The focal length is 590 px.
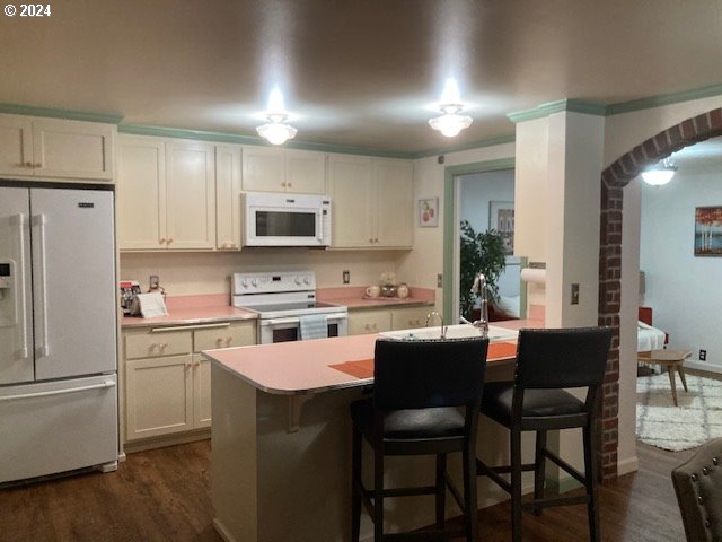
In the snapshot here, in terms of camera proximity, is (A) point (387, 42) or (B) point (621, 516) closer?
(A) point (387, 42)

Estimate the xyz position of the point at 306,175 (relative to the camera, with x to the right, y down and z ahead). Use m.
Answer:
(-0.45, -0.78, 4.84)

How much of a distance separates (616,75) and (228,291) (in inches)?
128

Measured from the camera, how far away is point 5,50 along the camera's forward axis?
7.68 ft

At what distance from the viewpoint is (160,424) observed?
4.01 m

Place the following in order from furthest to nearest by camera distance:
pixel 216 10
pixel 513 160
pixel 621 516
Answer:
pixel 513 160, pixel 621 516, pixel 216 10

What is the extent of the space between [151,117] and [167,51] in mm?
1528

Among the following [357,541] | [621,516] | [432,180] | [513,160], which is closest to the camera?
[357,541]

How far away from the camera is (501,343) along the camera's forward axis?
322 cm

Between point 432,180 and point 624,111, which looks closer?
point 624,111

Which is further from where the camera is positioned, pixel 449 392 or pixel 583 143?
pixel 583 143

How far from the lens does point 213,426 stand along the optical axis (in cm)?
292

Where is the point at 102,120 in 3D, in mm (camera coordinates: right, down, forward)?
(-1583, -921, 3607)

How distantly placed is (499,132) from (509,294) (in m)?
3.40

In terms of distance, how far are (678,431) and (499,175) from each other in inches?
147

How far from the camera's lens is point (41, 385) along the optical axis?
3.45 m

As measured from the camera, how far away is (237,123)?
13.0ft

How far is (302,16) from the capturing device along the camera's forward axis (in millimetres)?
1974

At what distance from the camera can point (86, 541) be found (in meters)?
2.85

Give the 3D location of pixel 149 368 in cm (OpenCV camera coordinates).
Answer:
(-141, 65, 395)

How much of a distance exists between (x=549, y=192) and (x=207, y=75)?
6.41 feet

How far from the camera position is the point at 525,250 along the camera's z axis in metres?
3.57

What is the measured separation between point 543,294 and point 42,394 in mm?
3185
